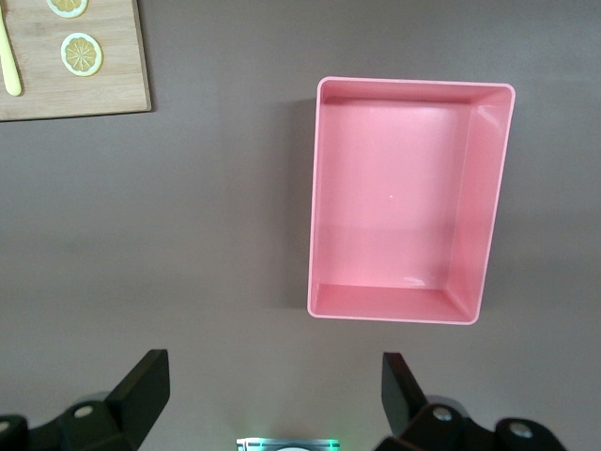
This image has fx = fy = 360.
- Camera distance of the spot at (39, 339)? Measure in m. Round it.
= 0.65
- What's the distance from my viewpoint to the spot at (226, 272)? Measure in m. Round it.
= 0.61
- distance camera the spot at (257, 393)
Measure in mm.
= 662
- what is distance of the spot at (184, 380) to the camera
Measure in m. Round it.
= 0.66
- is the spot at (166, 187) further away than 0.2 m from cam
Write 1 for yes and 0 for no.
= 1
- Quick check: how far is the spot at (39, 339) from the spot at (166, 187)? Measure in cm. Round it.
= 38
